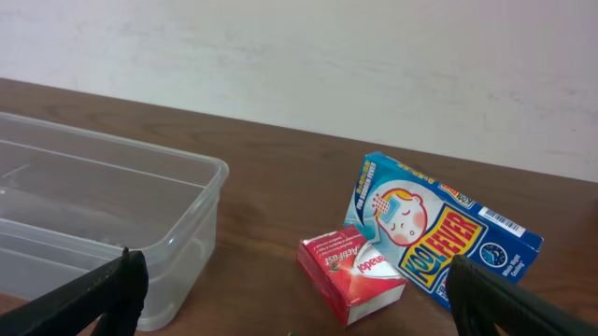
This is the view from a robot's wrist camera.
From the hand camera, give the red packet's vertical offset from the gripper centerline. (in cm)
Go 13.2 centimeters down.
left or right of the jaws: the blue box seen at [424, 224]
It's right for the blue box.
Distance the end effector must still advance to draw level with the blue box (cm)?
Approx. 17.5 centimeters.
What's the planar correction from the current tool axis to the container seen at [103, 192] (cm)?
It's 22.1 centimeters left and 9.8 centimeters down in the gripper's frame.
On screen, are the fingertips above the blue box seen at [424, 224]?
No.
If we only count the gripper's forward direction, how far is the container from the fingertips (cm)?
Roughly 22.6 centimeters.
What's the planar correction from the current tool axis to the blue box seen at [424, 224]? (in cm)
In gripper coordinates, pointing the fingers straight at the blue box seen at [424, 224] calls for a shift of 12.5 centimeters right and 10.4 centimeters down.
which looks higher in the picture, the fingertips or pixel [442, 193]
Pixel [442, 193] is higher in the picture.
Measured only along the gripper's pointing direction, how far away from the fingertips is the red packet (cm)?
It's 12.9 centimeters.
